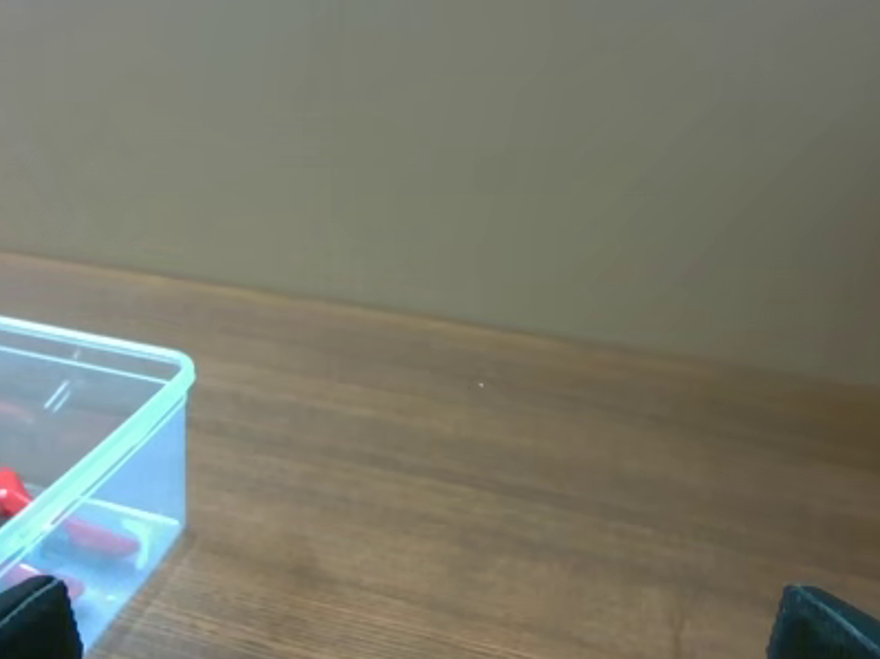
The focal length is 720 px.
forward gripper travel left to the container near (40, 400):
10.0 in
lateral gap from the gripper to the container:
left: 7.9 in
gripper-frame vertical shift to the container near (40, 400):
down: 4.1 in
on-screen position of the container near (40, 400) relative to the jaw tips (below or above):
above
